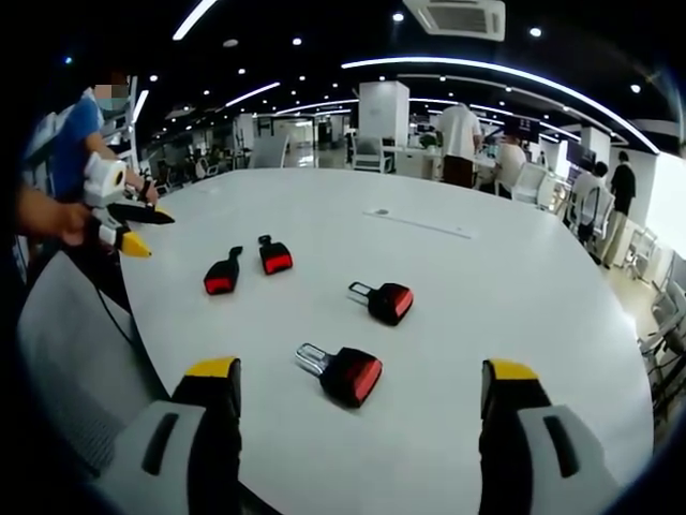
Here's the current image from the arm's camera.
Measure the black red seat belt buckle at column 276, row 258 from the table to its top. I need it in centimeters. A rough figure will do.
approximately 3 cm
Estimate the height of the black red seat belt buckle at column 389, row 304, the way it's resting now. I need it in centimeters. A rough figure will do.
approximately 3 cm
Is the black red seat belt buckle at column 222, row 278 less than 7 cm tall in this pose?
yes
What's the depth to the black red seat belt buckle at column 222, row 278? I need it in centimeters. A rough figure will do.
approximately 31 cm
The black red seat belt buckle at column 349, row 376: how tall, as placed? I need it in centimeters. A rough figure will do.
approximately 3 cm
